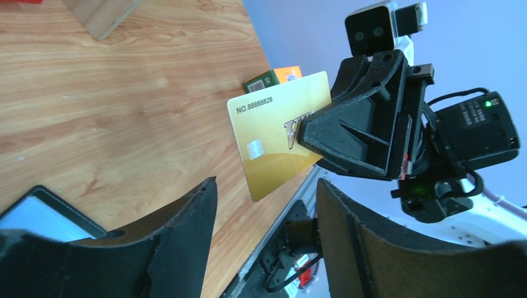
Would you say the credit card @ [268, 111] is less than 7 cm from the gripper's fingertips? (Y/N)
Y
